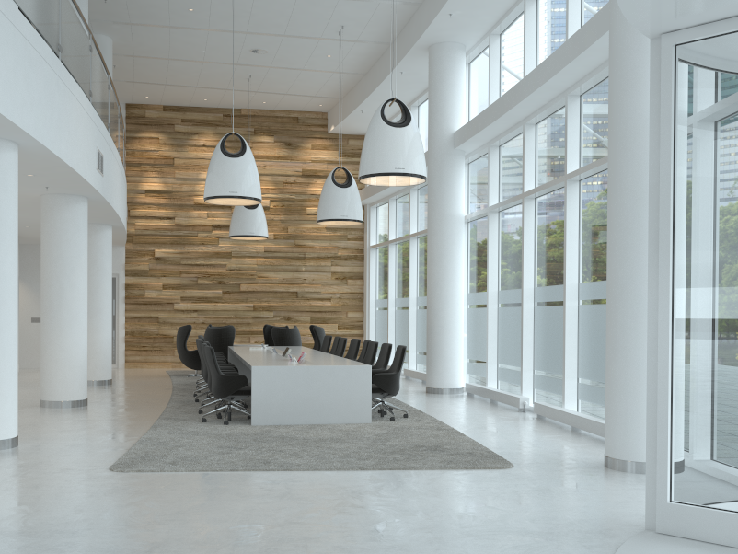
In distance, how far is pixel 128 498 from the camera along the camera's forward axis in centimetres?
590

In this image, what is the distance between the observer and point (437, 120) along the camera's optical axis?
1453 cm

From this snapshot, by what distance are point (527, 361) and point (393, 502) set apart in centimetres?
661

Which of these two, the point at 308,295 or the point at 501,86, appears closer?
the point at 501,86

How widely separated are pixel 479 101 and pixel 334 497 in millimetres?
10303

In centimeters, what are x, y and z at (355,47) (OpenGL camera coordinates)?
(-27, 455, -1652)

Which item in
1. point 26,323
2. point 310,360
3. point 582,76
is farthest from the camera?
point 26,323

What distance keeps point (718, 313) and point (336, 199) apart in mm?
10471

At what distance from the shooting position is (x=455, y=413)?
11.4 meters

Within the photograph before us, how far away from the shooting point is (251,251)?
21.1m

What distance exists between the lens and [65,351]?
11.7m

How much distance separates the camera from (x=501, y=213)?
44.9 ft

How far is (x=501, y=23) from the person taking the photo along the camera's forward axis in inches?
529

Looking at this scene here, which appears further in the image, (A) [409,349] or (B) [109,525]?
(A) [409,349]

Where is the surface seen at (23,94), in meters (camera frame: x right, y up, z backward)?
(-3.27, 1.73, -7.77)

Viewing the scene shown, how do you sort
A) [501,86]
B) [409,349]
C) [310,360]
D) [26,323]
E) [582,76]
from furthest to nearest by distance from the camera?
1. [26,323]
2. [409,349]
3. [501,86]
4. [310,360]
5. [582,76]

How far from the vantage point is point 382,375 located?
1041 centimetres

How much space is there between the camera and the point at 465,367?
599 inches

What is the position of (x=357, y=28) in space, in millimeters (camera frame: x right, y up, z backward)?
(-219, 4601, -15436)

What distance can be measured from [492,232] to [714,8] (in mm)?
8985

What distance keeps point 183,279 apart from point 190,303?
0.63m

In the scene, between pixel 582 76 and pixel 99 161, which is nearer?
pixel 582 76

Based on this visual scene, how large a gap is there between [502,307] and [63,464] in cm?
806
